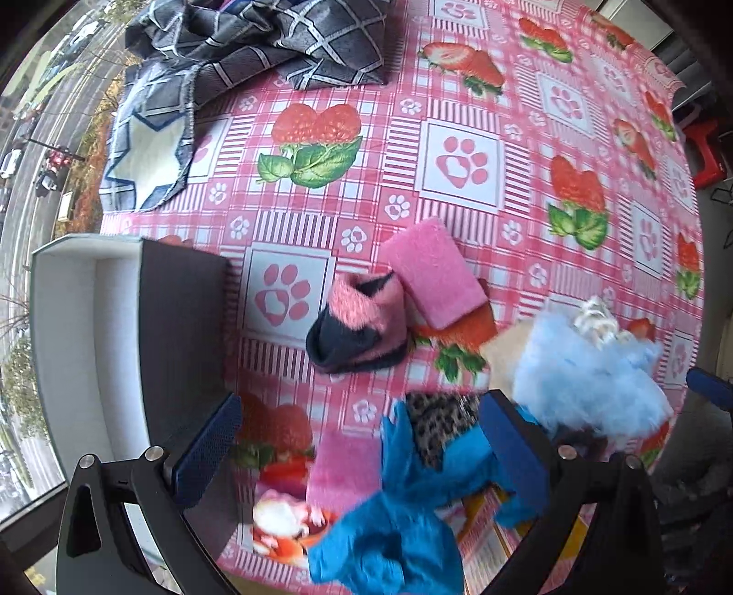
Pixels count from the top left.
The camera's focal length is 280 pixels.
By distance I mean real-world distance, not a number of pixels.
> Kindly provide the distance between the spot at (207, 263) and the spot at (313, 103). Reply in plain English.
Close to 17.9cm.
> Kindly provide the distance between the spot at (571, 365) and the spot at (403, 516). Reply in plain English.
Close to 13.0cm.
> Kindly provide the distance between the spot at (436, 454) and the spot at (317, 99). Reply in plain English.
Close to 32.3cm.
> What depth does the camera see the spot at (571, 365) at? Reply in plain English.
Somewhere near 12.9cm.
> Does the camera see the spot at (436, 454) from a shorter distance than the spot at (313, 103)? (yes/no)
yes
